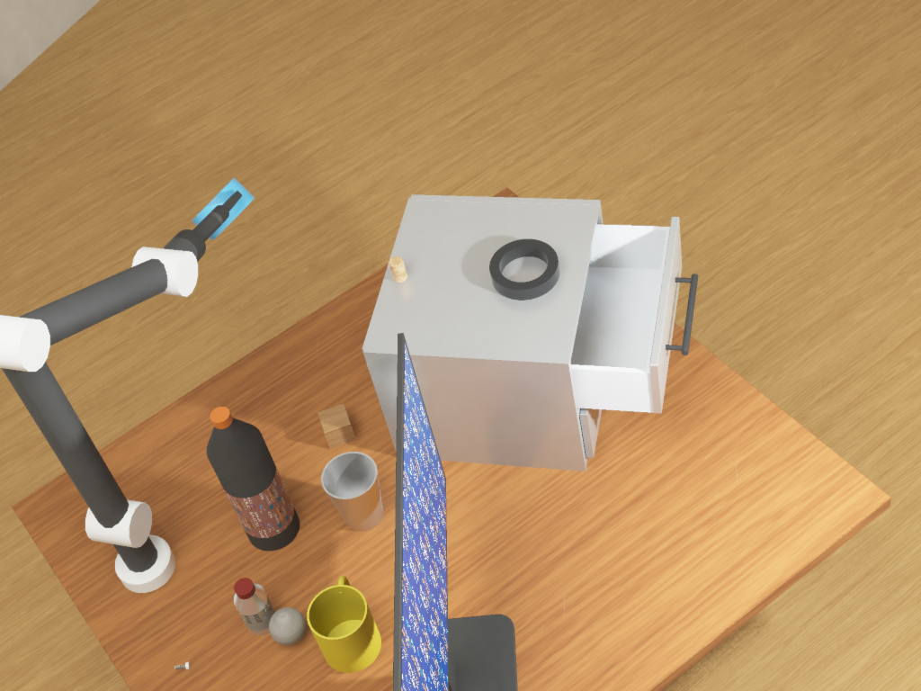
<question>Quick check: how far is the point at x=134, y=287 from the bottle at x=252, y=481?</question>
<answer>0.34 m.</answer>
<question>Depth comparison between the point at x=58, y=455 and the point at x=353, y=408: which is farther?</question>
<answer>The point at x=353, y=408.</answer>
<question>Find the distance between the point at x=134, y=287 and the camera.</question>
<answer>2.10 m.</answer>
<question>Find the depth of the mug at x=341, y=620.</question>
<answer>2.20 m.</answer>
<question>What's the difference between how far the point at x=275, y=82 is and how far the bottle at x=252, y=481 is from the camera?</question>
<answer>2.23 m.</answer>
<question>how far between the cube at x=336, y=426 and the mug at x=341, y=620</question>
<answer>0.35 m.</answer>
